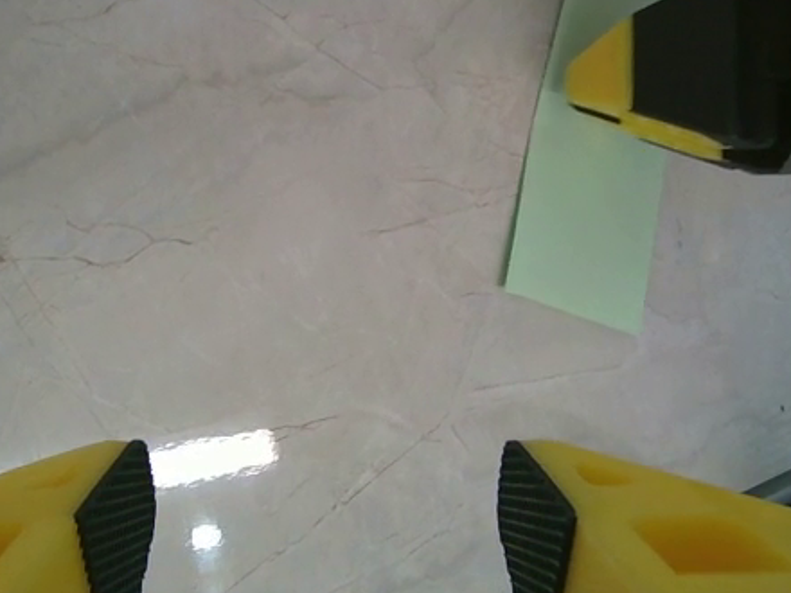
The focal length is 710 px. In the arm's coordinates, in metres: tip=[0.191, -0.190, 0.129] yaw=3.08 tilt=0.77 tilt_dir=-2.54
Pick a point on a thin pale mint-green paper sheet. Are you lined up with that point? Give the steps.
Thin pale mint-green paper sheet: at (590, 184)
Where the gripper would land if lowered straight down: (56, 342)
Error right in the image ≈ 0.233 m
Error up in the image ≈ 0.042 m
Image right, in the arm's axes = (cos(yaw), sin(yaw)) = (cos(3.08), sin(3.08)) = (-0.998, 0.062)
Image up, in the arm's axes = (-sin(yaw), cos(yaw)) = (-0.062, -0.998)
Move = error right × image right + error up × image up = 0.233 × (-0.998, 0.062) + 0.042 × (-0.062, -0.998) = (-0.235, -0.027) m
Target = tip + move = (0.191, -0.190) + (-0.235, -0.027) = (-0.044, -0.217) m
Length of the move = √((-0.235)² + (-0.027)²) = 0.237 m
Lined up (within 0.02 m)? 0.237 ≥ 0.02, so no
